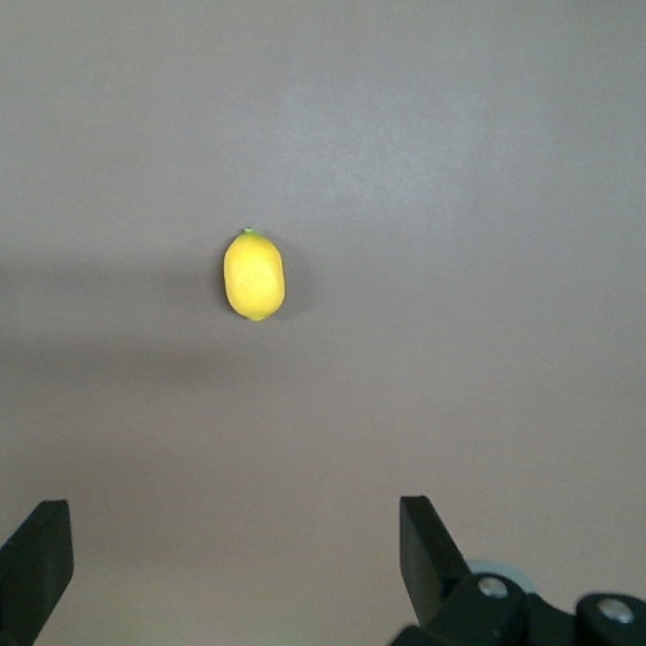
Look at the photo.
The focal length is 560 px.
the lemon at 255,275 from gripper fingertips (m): 0.384
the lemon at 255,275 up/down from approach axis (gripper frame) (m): 0.041 up
